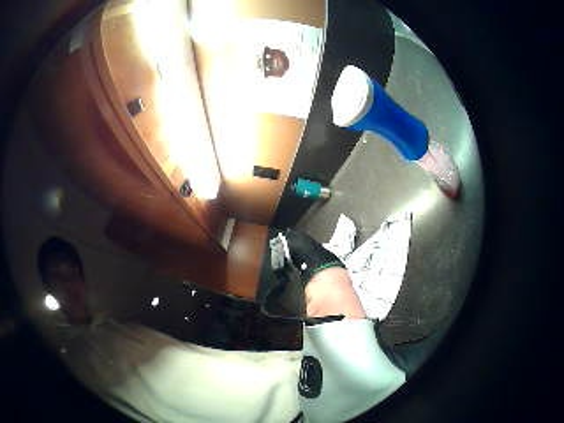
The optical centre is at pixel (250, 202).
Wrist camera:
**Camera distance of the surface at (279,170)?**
63.7 centimeters

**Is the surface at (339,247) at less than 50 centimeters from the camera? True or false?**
True

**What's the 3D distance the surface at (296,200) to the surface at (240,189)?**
34.7 centimeters

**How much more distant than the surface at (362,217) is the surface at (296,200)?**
44.2 centimeters

